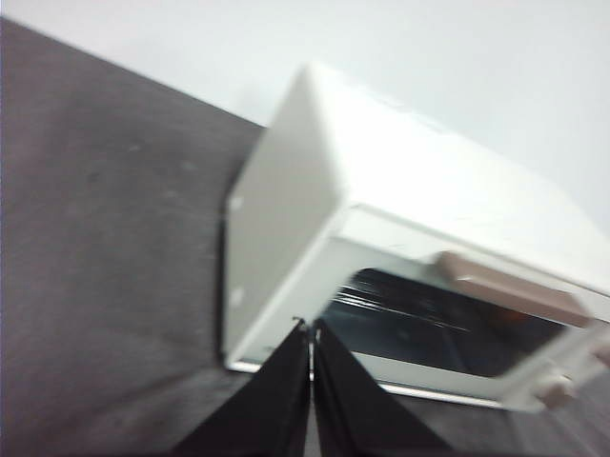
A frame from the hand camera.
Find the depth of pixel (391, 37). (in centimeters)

65.7 centimeters from the camera.

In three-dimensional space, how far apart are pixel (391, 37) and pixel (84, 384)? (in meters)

It comes to 0.601 meters.

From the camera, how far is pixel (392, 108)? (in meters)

Looks like 0.416 meters.

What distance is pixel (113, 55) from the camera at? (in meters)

Somewhere near 0.646 meters.

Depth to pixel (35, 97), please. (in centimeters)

Roughly 50.4 centimeters from the viewpoint.

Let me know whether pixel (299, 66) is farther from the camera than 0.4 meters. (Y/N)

Y

